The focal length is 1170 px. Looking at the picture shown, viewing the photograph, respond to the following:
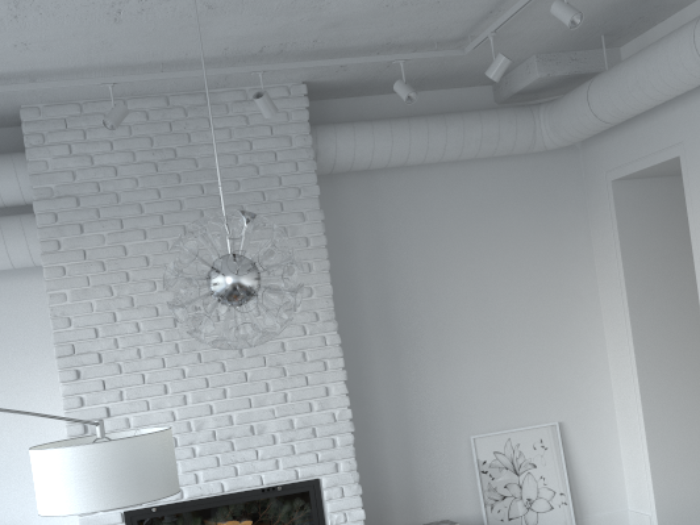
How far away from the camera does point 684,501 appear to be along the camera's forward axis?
25.1 ft

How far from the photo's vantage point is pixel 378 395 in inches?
302

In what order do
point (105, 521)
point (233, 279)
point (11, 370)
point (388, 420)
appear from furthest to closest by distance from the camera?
point (388, 420), point (11, 370), point (105, 521), point (233, 279)

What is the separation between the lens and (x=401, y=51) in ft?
22.1

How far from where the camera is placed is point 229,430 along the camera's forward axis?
686 cm

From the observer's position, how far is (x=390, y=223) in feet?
25.6

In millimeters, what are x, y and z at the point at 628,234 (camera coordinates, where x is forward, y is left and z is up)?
(7717, -1849, 183)

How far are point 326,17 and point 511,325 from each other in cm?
291

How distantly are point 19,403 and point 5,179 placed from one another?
139 centimetres

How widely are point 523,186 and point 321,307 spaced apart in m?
1.85

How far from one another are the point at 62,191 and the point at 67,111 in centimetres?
46

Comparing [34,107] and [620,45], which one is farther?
[620,45]

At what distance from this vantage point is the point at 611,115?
266 inches

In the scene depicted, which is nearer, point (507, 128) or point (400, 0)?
point (400, 0)

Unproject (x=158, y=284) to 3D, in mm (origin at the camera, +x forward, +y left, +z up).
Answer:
(6850, 1112, -134)

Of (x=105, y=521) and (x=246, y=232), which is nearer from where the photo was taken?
(x=246, y=232)

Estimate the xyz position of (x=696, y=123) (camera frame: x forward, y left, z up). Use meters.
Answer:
(6.57, -1.95, 0.78)

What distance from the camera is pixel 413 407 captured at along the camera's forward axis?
772 centimetres

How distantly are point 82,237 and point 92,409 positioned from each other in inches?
39.0

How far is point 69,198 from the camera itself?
6784mm

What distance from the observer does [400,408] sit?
770 cm

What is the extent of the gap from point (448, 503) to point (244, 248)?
359 centimetres

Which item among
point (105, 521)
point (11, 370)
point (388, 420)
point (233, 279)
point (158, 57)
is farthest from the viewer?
point (388, 420)
